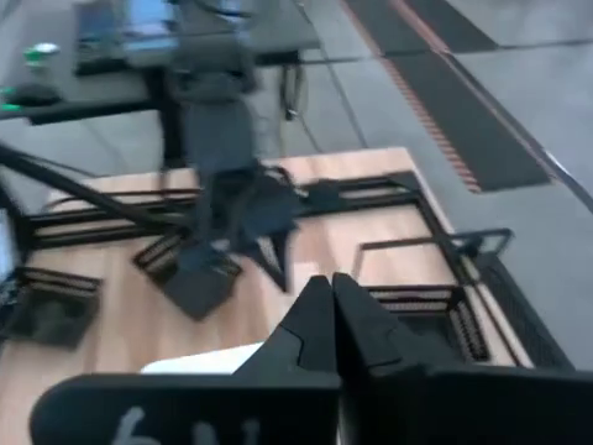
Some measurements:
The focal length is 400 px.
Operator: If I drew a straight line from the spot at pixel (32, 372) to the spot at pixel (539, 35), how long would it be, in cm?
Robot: 418.2
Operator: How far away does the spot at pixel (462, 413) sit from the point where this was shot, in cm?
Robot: 4.2
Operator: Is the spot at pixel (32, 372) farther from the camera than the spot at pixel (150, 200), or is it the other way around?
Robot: spot at pixel (150, 200)
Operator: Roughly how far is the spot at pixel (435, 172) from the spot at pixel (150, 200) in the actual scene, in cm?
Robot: 176.5
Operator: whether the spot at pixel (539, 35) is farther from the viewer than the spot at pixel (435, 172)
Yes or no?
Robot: yes
